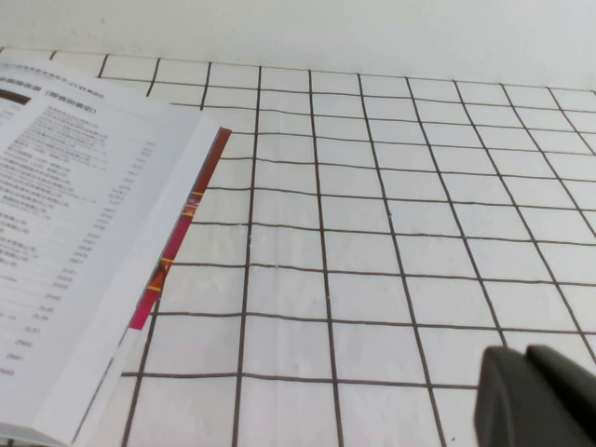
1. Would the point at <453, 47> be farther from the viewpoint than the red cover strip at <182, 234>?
Yep.
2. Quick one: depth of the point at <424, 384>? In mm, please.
292 mm from the camera.
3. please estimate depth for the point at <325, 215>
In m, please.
Around 0.389 m.
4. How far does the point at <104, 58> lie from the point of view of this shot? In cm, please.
It's about 53.1 cm away.
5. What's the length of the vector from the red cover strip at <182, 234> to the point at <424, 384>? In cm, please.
approx 17.2 cm
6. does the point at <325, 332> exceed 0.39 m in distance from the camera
Nope.
